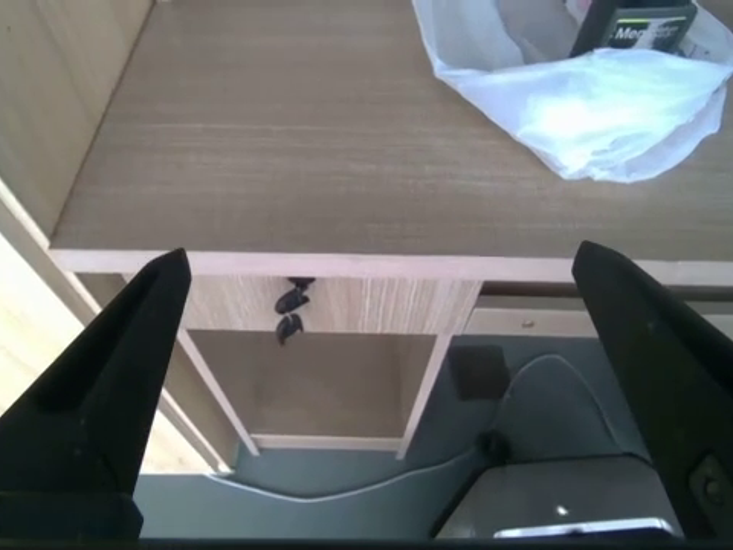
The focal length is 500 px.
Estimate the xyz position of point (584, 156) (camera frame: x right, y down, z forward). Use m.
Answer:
(0.161, -0.088, 0.380)

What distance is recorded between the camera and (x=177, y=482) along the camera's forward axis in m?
0.92

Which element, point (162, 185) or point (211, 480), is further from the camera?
point (211, 480)

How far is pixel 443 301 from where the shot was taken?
1.466 ft

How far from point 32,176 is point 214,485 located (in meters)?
0.77

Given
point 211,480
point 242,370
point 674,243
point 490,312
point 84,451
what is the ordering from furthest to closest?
1. point 211,480
2. point 242,370
3. point 490,312
4. point 674,243
5. point 84,451

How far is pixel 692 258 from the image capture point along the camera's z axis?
1.229 feet

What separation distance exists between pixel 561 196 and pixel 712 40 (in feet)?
0.56

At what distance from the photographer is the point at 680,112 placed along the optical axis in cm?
37.7

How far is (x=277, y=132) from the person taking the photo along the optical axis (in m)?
0.42

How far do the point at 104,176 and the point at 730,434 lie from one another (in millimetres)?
413

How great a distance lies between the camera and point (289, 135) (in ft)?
1.38

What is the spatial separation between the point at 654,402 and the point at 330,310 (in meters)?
0.36

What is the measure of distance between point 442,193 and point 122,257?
0.24 meters

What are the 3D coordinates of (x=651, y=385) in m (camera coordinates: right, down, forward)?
(0.057, 0.022, 0.102)

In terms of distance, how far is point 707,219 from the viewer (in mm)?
398

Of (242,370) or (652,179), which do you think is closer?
(652,179)

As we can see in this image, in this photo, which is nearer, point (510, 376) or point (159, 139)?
point (159, 139)

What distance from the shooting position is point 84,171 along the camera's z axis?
38.3cm

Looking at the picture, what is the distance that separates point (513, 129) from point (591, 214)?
0.291 ft

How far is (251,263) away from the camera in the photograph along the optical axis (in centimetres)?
35.5

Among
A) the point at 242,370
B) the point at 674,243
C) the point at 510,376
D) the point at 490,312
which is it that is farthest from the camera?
the point at 510,376

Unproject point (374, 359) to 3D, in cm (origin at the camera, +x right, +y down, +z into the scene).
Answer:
(1.7, 16.5, 96.1)
